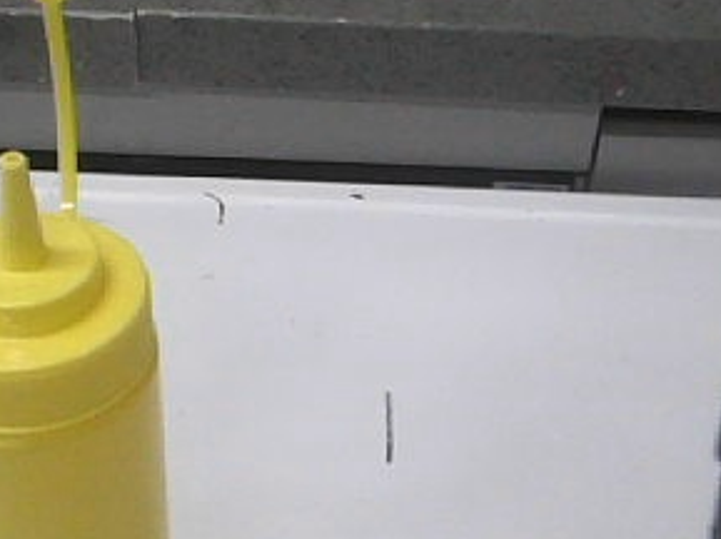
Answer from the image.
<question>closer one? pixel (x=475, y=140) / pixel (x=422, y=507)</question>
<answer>Pixel (x=422, y=507) is nearer.</answer>
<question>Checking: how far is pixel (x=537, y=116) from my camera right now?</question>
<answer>The depth is 60.1 cm.</answer>
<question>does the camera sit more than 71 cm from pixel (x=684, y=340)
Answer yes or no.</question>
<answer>no</answer>
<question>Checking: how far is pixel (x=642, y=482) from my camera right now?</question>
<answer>Around 47.8 cm.</answer>
